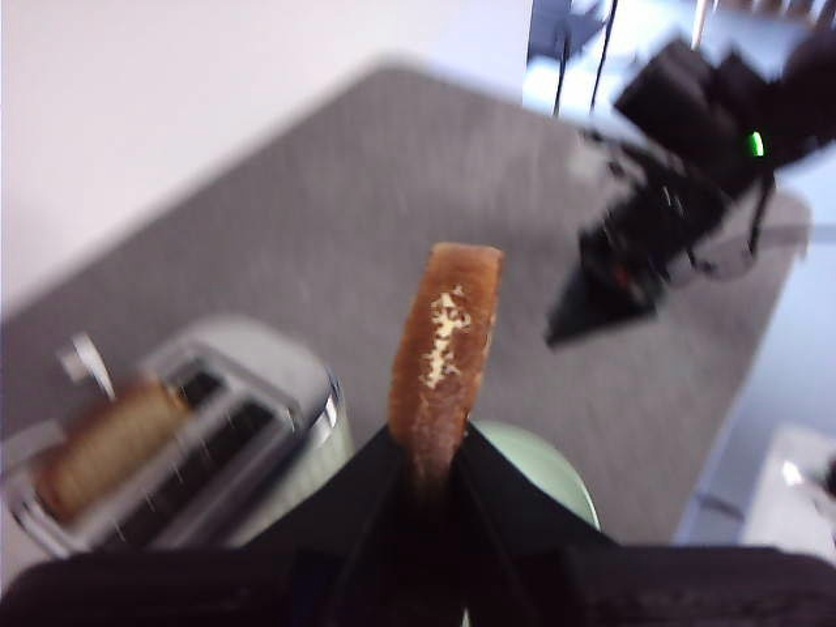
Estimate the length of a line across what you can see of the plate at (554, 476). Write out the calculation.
Real size ~ 13.7 cm
Edge pixels: (500, 422), (598, 521)
Size in the image = sqrt((598 - 500)**2 + (521 - 422)**2) = 139 px
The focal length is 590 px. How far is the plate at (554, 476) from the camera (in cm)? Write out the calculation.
Distance = focal length * real size / size in the image = 590 * 13.7 / 139 = 58.2 cm
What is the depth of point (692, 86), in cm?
34.9
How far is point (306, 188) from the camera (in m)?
0.874
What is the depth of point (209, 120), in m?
0.889
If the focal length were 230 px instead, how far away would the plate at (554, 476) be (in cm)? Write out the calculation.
Distance = focal length * real size / size in the image = 230 * 13.7 / 139 = 22.7 cm
